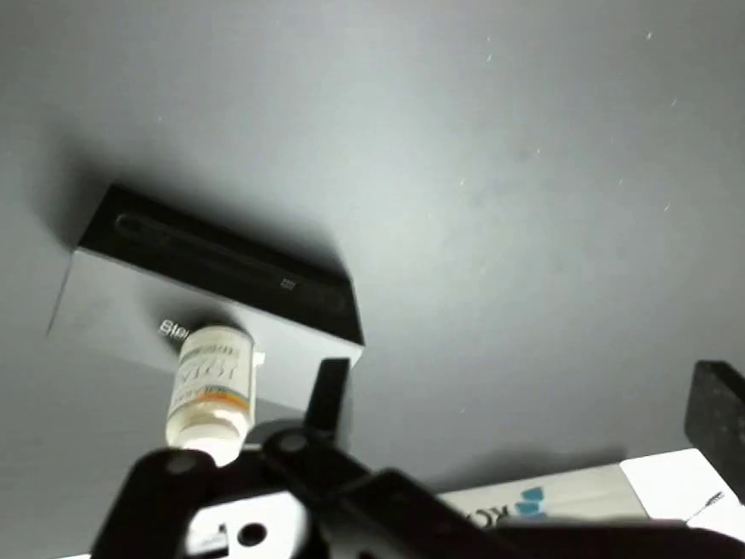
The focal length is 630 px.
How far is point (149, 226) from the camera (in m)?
0.442
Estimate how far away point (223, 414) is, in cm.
35.9
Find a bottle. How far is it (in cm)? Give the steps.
Pixel: (214, 387)
Edges: (173, 385), (255, 401)
Apparent span = sqrt((255 - 173)^2 + (401 - 385)^2) = 84 px
Real span: about 5.2 cm
Depth = focal length * real span / apparent span = 630 * 5.2 / 84 = 39.0 cm
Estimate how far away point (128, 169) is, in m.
0.458
